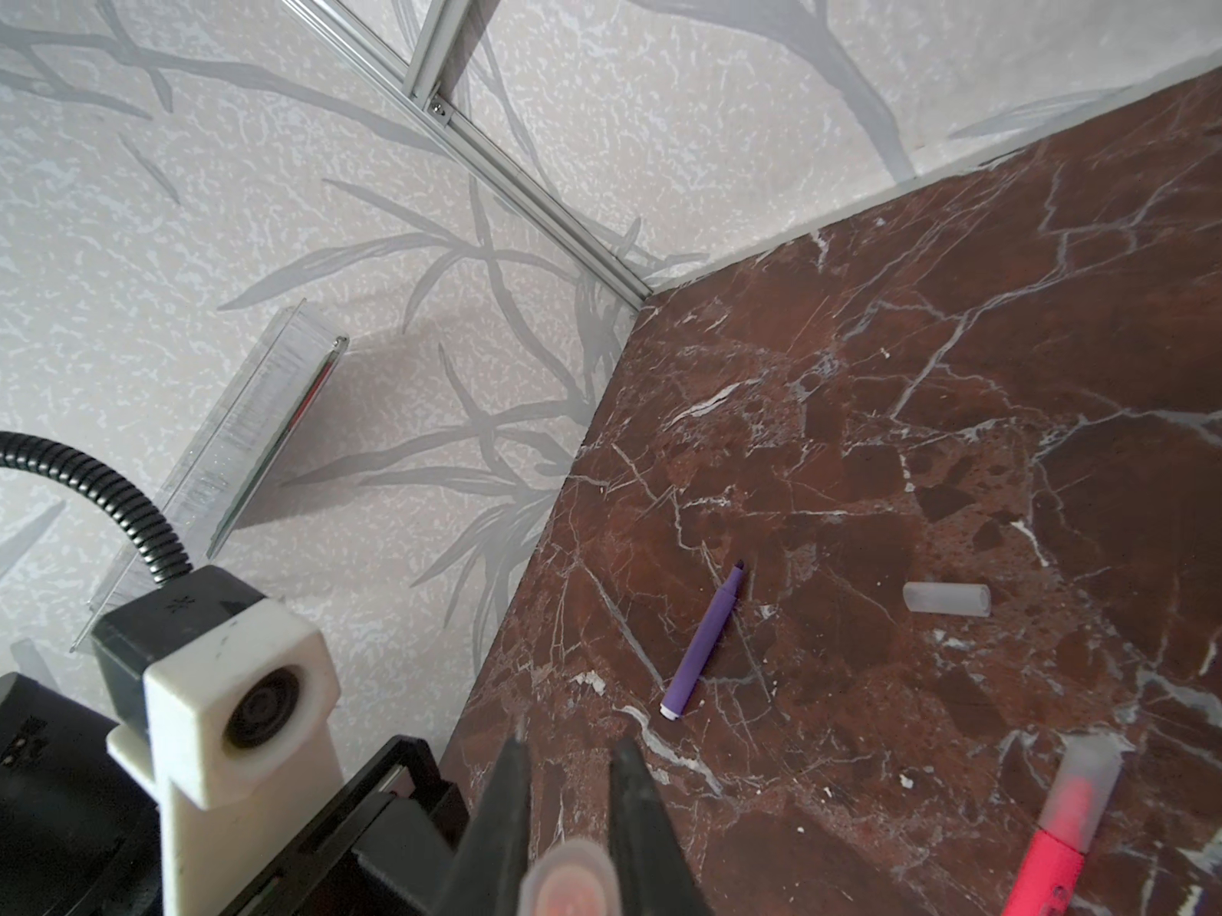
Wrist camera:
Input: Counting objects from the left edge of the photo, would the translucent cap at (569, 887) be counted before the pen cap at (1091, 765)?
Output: yes
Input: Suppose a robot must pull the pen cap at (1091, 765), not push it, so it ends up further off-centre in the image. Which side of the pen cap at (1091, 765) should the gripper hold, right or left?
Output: right
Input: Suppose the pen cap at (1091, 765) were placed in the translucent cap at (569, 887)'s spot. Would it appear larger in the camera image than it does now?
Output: yes
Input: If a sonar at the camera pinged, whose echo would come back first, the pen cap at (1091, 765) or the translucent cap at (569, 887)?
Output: the translucent cap
